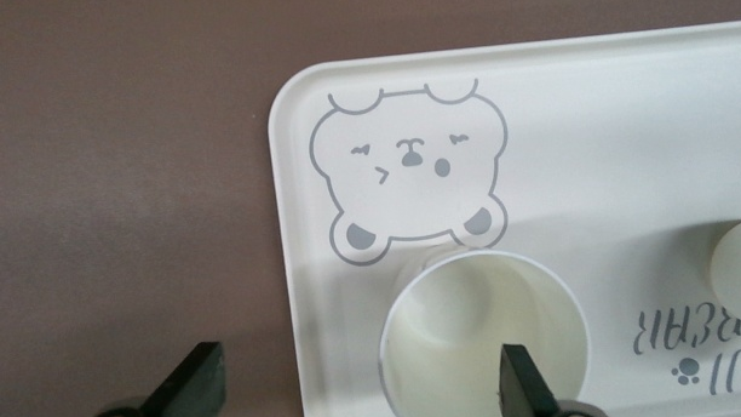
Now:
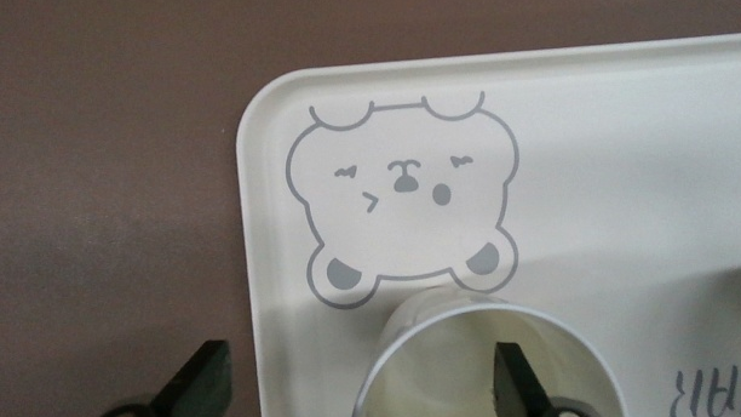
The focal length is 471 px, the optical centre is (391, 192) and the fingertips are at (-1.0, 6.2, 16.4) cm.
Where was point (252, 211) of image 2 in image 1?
[283, 185]
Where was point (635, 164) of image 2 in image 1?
[607, 139]
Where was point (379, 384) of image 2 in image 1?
[393, 328]
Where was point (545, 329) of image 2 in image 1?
[531, 278]
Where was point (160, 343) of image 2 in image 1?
[207, 297]
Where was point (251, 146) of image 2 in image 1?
[280, 129]
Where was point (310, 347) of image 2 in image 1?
[334, 297]
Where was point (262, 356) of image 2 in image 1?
[295, 305]
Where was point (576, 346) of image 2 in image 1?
[557, 292]
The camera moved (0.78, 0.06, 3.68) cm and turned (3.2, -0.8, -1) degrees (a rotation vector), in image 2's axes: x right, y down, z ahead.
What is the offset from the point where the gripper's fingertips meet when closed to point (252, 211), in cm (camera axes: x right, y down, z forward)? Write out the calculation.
In image 1: (283, 185)
Lens distortion: small
With the camera's turn undone = (283, 185) rotated by (-3.2, 0.8, 1) degrees = (290, 209)
Parallax in x = 290 - 252 = 38 px
Pixels from centre = 290 - 391 = -101 px
Depth = (focal length · move right - pixels from centre · move ahead) / parallax = (471 · 0.78 - (-101) · 3.68) / 38 = (367.38 - (-371.68)) / 38 = 739.06 / 38 = 19.4 cm
Right of the camera = (x - centre x) · depth / focal length = (252 - 391) · 19.4 / 471 = -5.7 cm
Down from the camera = (y - centre y) · depth / focal length = (211 - 192) · 19.4 / 471 = 0.8 cm
Offset = (right, down, depth) - fingertips = (-5.7, 0.8, 19.4) - (-1.0, 6.2, 16.4) = (-4.7, -5.4, 3.0) cm
Between the fingers? no
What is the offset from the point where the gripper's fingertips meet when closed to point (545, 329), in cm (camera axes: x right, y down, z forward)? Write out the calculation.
In image 1: (531, 278)
Lens distortion: small
With the camera's turn undone = (531, 278) rotated by (-3.2, 0.8, 1) degrees = (538, 308)
Parallax in y = 308 - 329 = -21 px
Pixels from centre = 308 - 192 = 116 px
Depth = (focal length · move down - pixels from centre · move ahead) / parallax = (471 · 0.06 - 116 · 3.68) / (-21) = (28.26 - 426.88) / (-21) = -398.62 / (-21) = 19.0 cm
Right of the camera = (x - centre x) · depth / focal length = (545 - 391) · 19.0 / 471 = 6.2 cm
Down from the camera = (y - centre y) · depth / focal length = (329 - 192) · 19.0 / 471 = 5.5 cm
Offset = (right, down, depth) - fingertips = (6.2, 5.5, 19.0) - (-1.0, 6.2, 16.4) = (7.2, -0.7, 2.6) cm
Between the fingers? no
